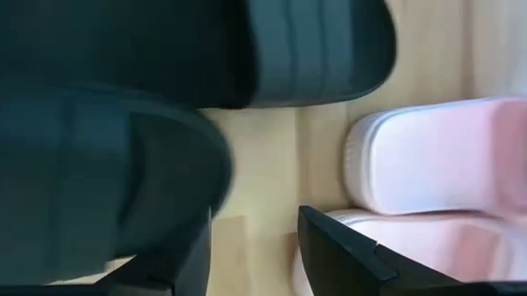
| the pink slides near [439, 160] offset left or right of the fingertips (millimeters) | right by 147 |
| forward distance from the jaw tips along the approach axis to the pink slides near [439, 160] (millimeters) | 123 |
